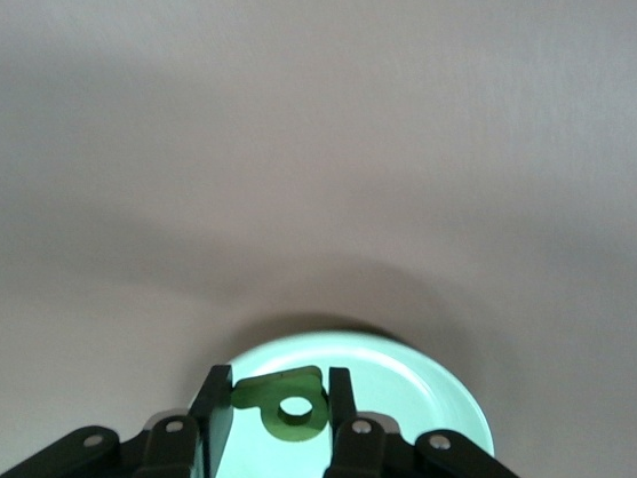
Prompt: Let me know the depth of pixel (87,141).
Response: 24.5 cm

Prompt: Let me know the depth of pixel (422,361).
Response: 25.3 cm

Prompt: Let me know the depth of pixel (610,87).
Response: 23.1 cm

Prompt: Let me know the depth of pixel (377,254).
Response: 26.2 cm

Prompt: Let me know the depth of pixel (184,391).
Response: 29.5 cm

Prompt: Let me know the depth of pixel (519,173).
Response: 24.6 cm

